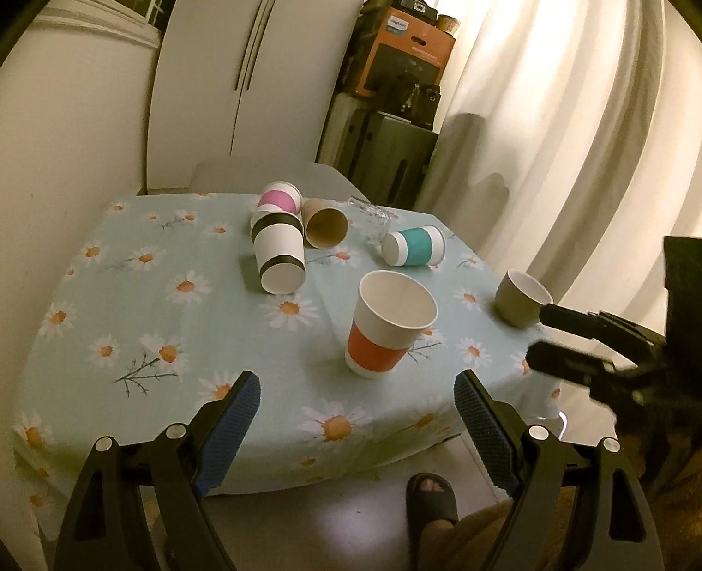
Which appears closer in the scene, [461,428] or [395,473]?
[461,428]

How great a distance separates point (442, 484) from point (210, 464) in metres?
0.66

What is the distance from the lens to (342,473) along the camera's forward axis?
299mm

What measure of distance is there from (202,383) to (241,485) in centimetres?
11.7

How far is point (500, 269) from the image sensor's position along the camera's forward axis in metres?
1.03

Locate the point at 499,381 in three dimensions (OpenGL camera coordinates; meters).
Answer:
(0.193, -0.124, -0.321)

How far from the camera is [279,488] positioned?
27.4 centimetres

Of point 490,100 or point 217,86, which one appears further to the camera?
point 217,86

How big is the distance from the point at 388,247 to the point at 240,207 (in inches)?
11.38

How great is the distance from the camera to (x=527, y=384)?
1.289 ft

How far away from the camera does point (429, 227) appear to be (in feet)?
1.55

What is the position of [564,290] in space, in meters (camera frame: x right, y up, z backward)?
(0.715, -0.007, -0.762)

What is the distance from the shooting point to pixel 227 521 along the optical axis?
0.38m

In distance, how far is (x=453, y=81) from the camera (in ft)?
3.54

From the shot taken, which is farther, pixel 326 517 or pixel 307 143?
pixel 307 143

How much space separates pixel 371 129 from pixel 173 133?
3.458 feet

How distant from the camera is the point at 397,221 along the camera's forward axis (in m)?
0.64

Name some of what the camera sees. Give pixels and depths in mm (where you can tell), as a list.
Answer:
- clear glass (372, 216)
- counter (141, 313): 256 mm
- orange-banded cup (390, 325): 220 mm
